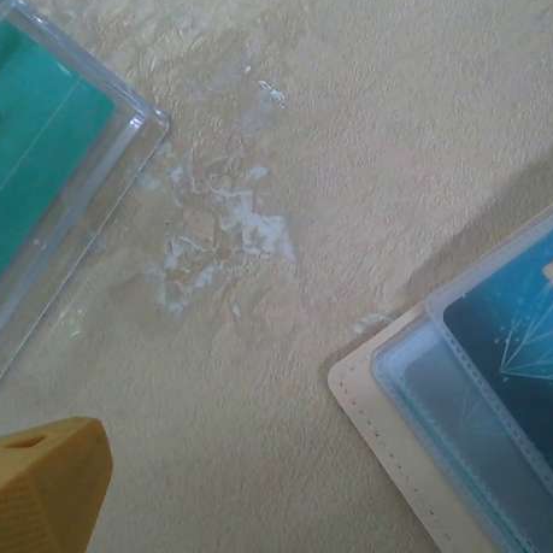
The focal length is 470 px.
Operator: How much should the end effector move right or left, up or down, and forward or back to get to the beige folding card holder at (453, 525)?
(a) 2.7 cm to the left / 2.9 cm down / 0.0 cm back (b) 2.7 cm to the right / 2.9 cm down / 0.0 cm back (c) 2.7 cm to the left / 2.9 cm up / 0.0 cm back (d) 2.7 cm to the right / 2.9 cm up / 0.0 cm back
Robot: b
